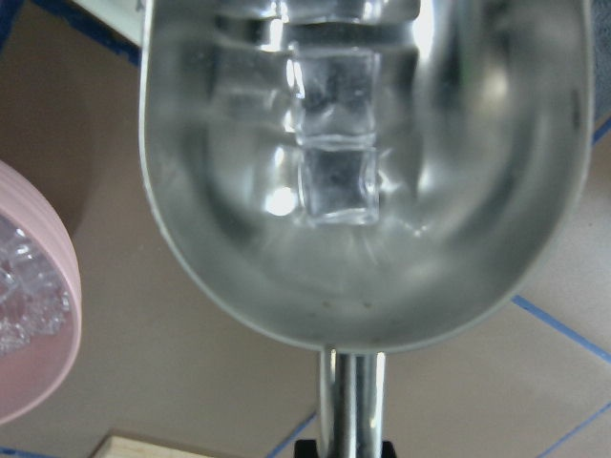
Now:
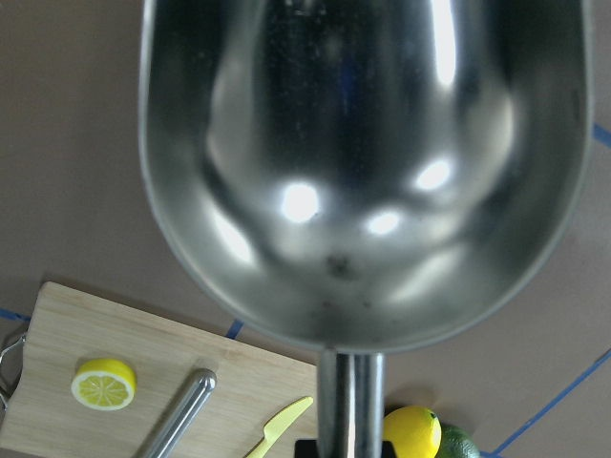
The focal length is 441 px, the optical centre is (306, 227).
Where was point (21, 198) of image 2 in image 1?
[110, 377]
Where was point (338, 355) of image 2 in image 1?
moved
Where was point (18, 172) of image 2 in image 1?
[115, 359]
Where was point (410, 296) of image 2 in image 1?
moved
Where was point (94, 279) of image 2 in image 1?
[156, 431]
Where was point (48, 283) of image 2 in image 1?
[112, 438]
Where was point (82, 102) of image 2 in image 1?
[191, 312]
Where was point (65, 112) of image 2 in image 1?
[174, 318]
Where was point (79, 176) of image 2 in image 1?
[170, 360]
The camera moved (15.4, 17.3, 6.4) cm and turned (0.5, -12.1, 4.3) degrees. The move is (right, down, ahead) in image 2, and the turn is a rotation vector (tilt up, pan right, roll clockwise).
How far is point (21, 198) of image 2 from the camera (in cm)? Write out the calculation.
Same point in image 1: (110, 377)
Lens distortion: small
Corrected for the turn = (110, 377) rotated by (-0.5, 12.1, -4.3) degrees = (224, 382)
Parallax in x = 224 - 21 = 203 px
Pixels from centre = 224 - 306 = -82 px
Depth = (focal length · move right - pixels from centre · move ahead) / parallax = (441 · 15.4 - (-82) · 6.4) / 203 = (6791.4 - (-524.8)) / 203 = 7316.2 / 203 = 36.0 cm
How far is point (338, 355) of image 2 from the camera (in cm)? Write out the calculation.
Same point in image 1: it moved, so can't triangulate
Estimated depth ≈ 10.4 cm
